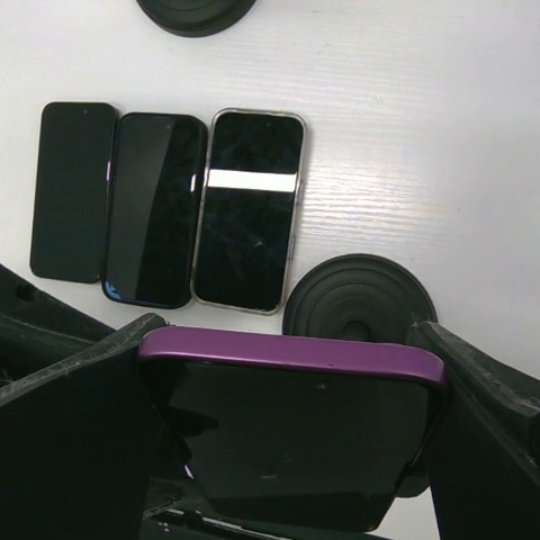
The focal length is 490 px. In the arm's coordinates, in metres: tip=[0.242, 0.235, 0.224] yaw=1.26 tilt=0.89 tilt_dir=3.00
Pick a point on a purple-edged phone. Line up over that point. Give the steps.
Purple-edged phone: pixel (300, 415)
Going straight down, the gripper lands at: (290, 327)
Offset right in the image ~ 0.011 m
Offset up in the image ~ -0.017 m
Image right, in the arm's axes = (cos(yaw), sin(yaw)) = (cos(1.26), sin(1.26)) = (0.306, 0.952)
Image up, in the arm's axes = (-sin(yaw), cos(yaw)) = (-0.952, 0.306)
Move = offset right * image right + offset up * image up = 0.011 * (0.306, 0.952) + (-0.017) * (-0.952, 0.306) = (0.020, 0.005) m
Target = tip + move = (0.242, 0.235) + (0.020, 0.005) = (0.262, 0.240) m
Length of the move = sqrt(0.020**2 + 0.005**2) = 0.021 m
Lined up before the move (within 0.02 m)? 0.021 >= 0.02, so no
